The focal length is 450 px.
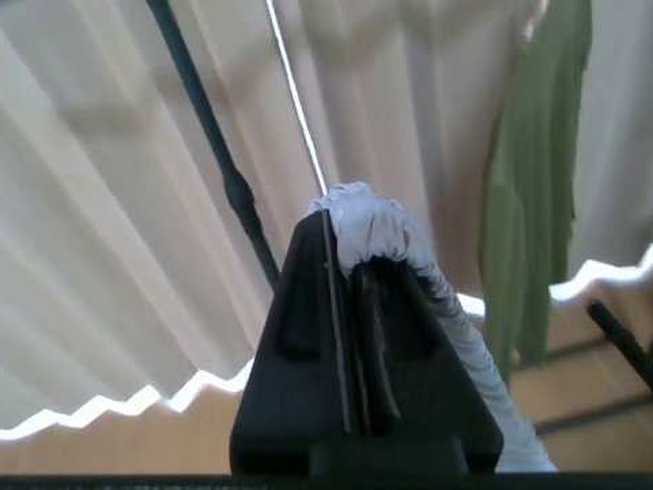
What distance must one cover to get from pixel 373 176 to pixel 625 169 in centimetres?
53.1

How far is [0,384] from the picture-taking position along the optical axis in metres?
1.056

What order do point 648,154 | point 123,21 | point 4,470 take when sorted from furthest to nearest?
point 4,470 → point 648,154 → point 123,21

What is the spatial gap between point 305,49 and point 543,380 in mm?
928

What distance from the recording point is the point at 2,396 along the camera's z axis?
1.091 m

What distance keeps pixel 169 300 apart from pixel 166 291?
0.085 feet

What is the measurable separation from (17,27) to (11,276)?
0.492m

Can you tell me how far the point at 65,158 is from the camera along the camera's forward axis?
69.9cm

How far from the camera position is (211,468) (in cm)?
112.0

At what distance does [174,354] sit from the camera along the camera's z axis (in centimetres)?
108.7

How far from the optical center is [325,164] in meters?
0.804

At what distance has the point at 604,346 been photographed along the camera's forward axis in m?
1.108

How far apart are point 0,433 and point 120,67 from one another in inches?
46.08

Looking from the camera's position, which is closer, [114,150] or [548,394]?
[114,150]

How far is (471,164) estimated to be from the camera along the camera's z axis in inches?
34.24

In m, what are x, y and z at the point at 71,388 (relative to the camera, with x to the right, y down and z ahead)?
(-0.663, 0.373, 1.112)

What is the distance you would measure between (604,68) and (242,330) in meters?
0.891

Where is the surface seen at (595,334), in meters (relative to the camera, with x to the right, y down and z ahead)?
(0.668, 0.222, 1.134)

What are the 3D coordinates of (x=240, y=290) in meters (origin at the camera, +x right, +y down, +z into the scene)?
(-0.192, 0.099, 0.969)

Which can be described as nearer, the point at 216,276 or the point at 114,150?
the point at 114,150

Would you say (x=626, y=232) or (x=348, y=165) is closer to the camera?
(x=348, y=165)

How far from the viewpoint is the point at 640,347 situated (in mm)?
1071

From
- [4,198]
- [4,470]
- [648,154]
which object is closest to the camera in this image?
[4,198]
